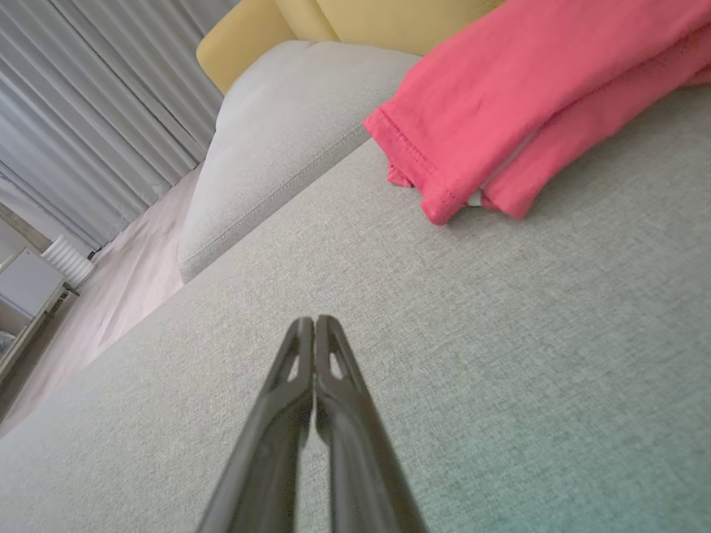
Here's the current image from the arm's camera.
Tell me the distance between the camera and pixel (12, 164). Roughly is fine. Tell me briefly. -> Looks like 3.19 metres.
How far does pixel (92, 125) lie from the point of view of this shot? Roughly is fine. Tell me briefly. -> Somewhere near 3.24 metres.
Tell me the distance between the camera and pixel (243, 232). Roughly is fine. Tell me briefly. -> Roughly 0.64 metres from the viewpoint.
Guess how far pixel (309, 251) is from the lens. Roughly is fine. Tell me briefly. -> Somewhere near 0.30 metres.
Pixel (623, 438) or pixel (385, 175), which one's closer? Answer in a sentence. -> Pixel (623, 438) is closest.
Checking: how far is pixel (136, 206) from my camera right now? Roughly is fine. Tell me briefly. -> Approximately 3.62 metres.
